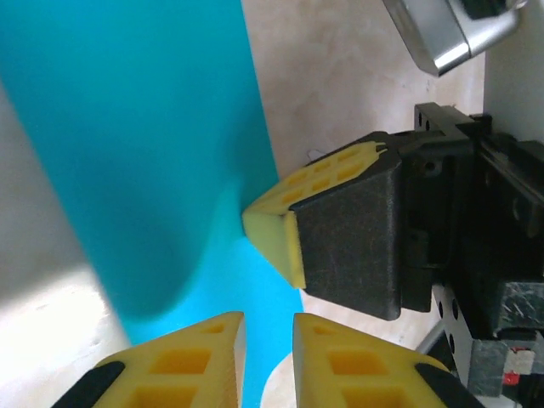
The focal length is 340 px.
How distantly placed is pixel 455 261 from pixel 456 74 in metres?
0.202

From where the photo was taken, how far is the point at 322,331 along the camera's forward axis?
8.0 centimetres

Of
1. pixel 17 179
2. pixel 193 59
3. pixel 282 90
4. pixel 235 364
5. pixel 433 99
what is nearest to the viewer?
pixel 235 364

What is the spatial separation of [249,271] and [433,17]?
0.119 m

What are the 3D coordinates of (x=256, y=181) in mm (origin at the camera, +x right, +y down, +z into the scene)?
(-5, -11, 149)

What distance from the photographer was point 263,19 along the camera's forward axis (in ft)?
0.443

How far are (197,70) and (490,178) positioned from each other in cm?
10.3

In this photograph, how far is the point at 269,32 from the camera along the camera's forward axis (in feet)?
0.454

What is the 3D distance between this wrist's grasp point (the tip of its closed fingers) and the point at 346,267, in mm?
38

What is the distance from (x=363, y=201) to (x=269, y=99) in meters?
0.067

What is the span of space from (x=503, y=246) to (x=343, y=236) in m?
0.045

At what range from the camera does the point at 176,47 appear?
11.5cm

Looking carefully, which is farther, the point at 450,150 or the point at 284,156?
the point at 284,156

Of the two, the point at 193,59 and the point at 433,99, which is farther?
the point at 433,99

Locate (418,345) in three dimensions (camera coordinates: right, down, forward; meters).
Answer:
(0.145, 0.132, 0.316)

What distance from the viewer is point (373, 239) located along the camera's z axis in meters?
0.109

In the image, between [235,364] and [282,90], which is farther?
[282,90]

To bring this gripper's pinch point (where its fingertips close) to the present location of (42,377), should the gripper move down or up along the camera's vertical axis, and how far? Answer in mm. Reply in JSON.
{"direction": "down", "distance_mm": 22}

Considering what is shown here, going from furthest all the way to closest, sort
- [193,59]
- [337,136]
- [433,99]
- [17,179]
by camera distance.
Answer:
[433,99] > [337,136] > [193,59] > [17,179]

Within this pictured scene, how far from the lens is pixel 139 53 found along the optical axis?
4.24 inches

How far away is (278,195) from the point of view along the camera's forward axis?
0.138 m

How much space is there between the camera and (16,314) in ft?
0.330

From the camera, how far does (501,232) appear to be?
0.096 meters

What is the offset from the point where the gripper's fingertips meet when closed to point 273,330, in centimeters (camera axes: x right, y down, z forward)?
(0.3, 3.1, 8.2)

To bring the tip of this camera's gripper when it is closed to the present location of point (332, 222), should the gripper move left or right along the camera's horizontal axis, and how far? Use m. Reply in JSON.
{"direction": "right", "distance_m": 0.021}

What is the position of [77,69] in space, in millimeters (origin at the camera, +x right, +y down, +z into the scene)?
(-56, -41, 98)

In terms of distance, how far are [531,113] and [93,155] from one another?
0.132 meters
